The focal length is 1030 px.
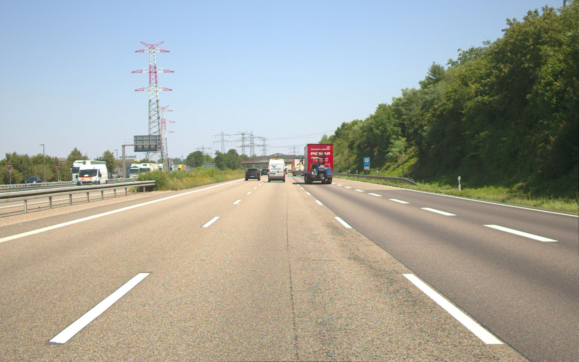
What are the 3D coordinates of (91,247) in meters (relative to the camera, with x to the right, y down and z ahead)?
(-3.82, 1.35, 20.12)

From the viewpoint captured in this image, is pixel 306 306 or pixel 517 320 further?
pixel 306 306

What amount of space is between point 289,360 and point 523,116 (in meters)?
64.4

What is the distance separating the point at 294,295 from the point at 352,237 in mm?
10791

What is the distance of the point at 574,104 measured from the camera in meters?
51.5

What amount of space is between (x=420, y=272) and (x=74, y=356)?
8.00m

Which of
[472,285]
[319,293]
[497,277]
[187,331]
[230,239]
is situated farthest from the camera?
[230,239]

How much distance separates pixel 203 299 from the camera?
1233 centimetres

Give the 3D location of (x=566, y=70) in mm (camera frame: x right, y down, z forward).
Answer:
(15020, -5719, 55590)

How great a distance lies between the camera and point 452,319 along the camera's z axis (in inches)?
425

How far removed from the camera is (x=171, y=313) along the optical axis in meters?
11.1

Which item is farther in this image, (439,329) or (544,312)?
(544,312)

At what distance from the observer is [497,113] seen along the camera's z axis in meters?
73.1

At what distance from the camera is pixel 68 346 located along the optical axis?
9.06 metres

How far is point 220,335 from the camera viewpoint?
9.66 meters

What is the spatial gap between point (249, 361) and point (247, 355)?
0.36 meters

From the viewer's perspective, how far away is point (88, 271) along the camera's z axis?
1549cm

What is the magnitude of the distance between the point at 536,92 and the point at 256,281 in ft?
175

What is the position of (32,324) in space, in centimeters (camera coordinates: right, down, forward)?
(-254, 145, 1029)

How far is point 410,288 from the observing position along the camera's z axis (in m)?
13.6

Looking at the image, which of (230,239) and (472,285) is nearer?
(472,285)

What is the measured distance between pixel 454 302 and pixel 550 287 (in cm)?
218

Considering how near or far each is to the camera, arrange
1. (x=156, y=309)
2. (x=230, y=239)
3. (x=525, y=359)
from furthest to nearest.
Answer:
(x=230, y=239) > (x=156, y=309) > (x=525, y=359)
